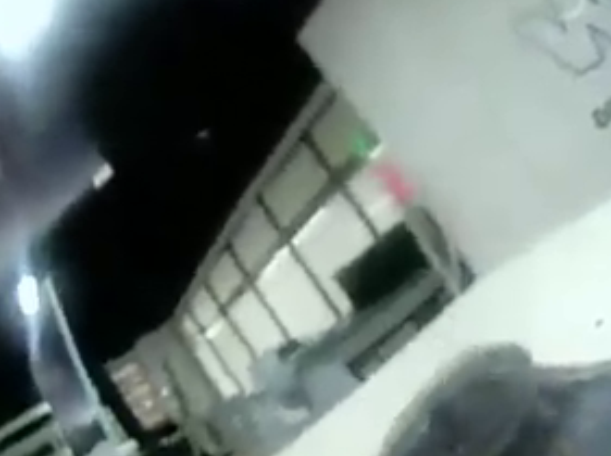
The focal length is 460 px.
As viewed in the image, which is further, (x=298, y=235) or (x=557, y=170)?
(x=298, y=235)

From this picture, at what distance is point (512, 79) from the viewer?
233.9 centimetres

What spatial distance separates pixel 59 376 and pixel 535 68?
2564mm

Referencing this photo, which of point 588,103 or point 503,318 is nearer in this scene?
point 503,318

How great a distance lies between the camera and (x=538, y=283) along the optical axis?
610 mm

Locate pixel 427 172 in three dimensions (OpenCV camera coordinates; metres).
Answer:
(0.749, -0.356, 2.804)

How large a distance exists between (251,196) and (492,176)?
2942 mm

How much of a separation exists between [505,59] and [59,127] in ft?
7.934

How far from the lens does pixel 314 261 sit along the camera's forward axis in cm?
466.7

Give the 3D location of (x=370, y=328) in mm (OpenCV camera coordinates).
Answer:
(338, 521, 2342)

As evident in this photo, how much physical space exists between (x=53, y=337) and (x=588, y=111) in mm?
2538

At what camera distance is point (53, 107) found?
580 millimetres

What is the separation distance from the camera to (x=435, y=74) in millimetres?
2609

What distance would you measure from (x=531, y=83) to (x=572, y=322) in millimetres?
2337

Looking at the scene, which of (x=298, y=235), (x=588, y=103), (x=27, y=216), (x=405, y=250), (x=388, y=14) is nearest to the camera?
(x=27, y=216)

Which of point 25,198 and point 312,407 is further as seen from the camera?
point 312,407

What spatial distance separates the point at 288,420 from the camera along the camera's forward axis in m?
2.484

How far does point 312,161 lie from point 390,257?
1.215 m

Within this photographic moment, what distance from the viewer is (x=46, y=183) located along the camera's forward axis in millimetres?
576

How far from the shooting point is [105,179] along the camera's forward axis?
55.8 cm

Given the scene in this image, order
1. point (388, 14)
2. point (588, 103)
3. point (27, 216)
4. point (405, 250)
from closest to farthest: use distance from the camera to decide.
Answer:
point (27, 216) < point (588, 103) < point (388, 14) < point (405, 250)

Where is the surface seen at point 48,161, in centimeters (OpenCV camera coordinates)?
(-35.9, -10.4, 57.7)

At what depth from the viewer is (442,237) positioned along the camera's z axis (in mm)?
2763
